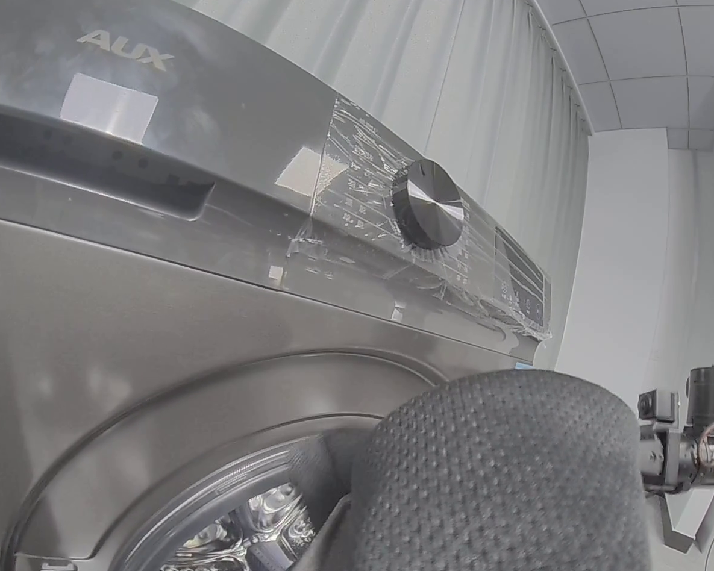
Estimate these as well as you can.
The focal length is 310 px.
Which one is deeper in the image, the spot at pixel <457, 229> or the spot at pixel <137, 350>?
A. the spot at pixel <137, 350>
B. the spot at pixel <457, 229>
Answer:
B
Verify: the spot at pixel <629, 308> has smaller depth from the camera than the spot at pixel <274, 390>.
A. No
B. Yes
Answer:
A
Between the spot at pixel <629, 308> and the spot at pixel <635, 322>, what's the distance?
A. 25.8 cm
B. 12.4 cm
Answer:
B
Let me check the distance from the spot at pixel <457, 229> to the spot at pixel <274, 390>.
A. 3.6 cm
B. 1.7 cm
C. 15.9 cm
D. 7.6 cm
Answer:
C
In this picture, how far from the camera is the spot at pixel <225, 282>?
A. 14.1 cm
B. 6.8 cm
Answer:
A
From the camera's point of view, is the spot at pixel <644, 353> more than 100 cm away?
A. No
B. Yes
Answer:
B
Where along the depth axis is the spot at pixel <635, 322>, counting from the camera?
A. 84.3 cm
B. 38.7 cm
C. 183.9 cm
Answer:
C
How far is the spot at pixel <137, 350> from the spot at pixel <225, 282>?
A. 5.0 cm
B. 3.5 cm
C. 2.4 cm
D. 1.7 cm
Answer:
A
